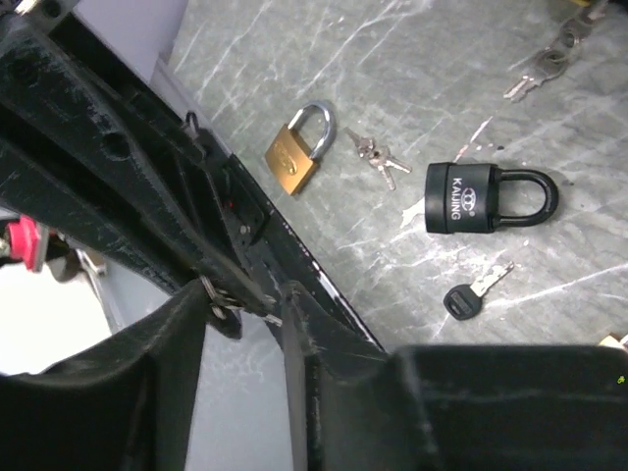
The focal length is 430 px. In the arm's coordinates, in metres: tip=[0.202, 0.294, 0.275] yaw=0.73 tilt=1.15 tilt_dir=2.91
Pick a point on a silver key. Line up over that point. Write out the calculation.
Silver key: at (499, 270)
Going straight down, the gripper lands at: (533, 254)
Offset right in the picture ≈ -0.024 m
Offset up in the picture ≈ -0.013 m
Picture right, in the arm's axes = (cos(yaw), sin(yaw)) = (cos(0.73), sin(0.73)) = (0.745, 0.667)
Picture up, in the arm's axes = (-sin(yaw), cos(yaw)) = (-0.667, 0.745)
Move = offset right · picture right + offset up · picture up = -0.024 · (0.745, 0.667) + (-0.013) · (-0.667, 0.745) = (-0.009, -0.026) m
Target = tip + move = (0.202, 0.294) + (-0.009, -0.026) = (0.193, 0.268) m
Distance to move = √((-0.009)² + (-0.026)²) = 0.028 m
Lined up before the move (within 0.02 m)? 0.028 ≥ 0.02, so no
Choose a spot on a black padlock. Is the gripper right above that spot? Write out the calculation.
Black padlock: at (462, 185)
Going straight down, the gripper lands at: (533, 254)
Offset right in the picture ≈ -0.040 m
Offset up in the picture ≈ 0.052 m
Picture right, in the arm's axes = (cos(yaw), sin(yaw)) = (cos(0.73), sin(0.73)) = (0.745, 0.667)
Picture up, in the arm's axes = (-sin(yaw), cos(yaw)) = (-0.667, 0.745)
Move = offset right · picture right + offset up · picture up = -0.040 · (0.745, 0.667) + 0.052 · (-0.667, 0.745) = (-0.064, 0.012) m
Target = tip + move = (0.202, 0.294) + (-0.064, 0.012) = (0.138, 0.306) m
Distance to move = √((-0.064)² + 0.012²) = 0.065 m
Lined up (within 0.02 m)? 0.065 ≥ 0.02, so no
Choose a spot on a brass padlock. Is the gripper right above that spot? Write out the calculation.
Brass padlock: at (291, 157)
Going straight down, the gripper lands at: (533, 254)
Offset right in the picture ≈ -0.237 m
Offset up in the picture ≈ 0.097 m
Picture right, in the arm's axes = (cos(yaw), sin(yaw)) = (cos(0.73), sin(0.73)) = (0.745, 0.667)
Picture up, in the arm's axes = (-sin(yaw), cos(yaw)) = (-0.667, 0.745)
Move = offset right · picture right + offset up · picture up = -0.237 · (0.745, 0.667) + 0.097 · (-0.667, 0.745) = (-0.241, -0.086) m
Target = tip + move = (0.202, 0.294) + (-0.241, -0.086) = (-0.039, 0.208) m
Distance to move = √((-0.241)² + (-0.086)²) = 0.256 m
Lined up (within 0.02 m)? 0.256 ≥ 0.02, so no
